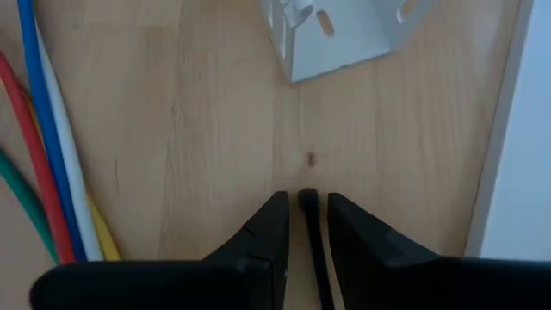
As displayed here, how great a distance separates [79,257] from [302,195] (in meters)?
0.087

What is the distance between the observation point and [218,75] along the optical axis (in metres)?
0.124

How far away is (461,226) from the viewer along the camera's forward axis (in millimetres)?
117

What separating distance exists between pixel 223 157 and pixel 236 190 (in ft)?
0.050

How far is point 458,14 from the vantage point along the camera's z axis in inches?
5.23

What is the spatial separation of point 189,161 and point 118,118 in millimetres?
37

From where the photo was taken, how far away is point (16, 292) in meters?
0.108

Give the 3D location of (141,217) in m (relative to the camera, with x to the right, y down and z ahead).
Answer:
(-0.056, 0.025, 0.113)

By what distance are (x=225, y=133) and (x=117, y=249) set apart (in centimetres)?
6.3

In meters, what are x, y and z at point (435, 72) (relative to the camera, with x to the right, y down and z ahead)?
(0.072, -0.039, 0.128)

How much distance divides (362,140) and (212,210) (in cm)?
7.1

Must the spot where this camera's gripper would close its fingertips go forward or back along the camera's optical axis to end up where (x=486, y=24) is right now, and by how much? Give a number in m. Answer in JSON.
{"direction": "forward", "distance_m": 0.023}

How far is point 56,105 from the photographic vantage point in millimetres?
116

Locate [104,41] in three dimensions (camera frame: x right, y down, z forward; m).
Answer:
(-0.079, -0.052, 0.125)

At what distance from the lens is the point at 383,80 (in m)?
0.126

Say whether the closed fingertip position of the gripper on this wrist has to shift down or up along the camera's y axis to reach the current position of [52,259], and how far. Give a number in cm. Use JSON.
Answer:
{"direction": "down", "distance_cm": 2.3}

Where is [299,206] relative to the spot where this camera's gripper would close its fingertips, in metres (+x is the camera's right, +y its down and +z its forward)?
(-0.002, 0.002, 0.005)

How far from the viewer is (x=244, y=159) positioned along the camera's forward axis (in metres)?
0.118

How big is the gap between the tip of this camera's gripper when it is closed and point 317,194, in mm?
8

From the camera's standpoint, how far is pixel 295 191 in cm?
11.7

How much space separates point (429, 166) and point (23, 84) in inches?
7.09

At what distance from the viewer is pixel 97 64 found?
12.3 centimetres
